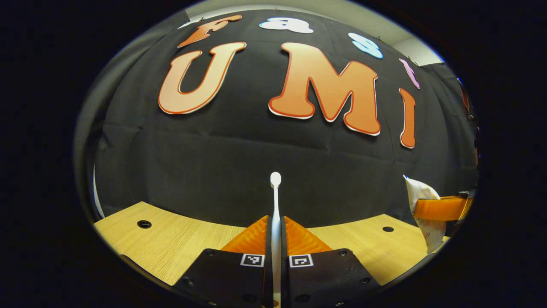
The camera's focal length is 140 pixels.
- For this image, determine the depth of the spot at x=360, y=240. [millimeters]
- 314 mm
- What's the depth to the spot at x=273, y=137 in millimeters?
- 367 mm
- Which has the larger depth value, the spot at x=237, y=245 or the spot at x=210, y=74?
- the spot at x=210, y=74
- Taking depth into account, what's the distance between the spot at x=237, y=245 and the spot at x=273, y=137 in millimeters?
- 320 mm
- I want to know how far the spot at x=293, y=63 is from the camera. [millimeters]
- 342 mm
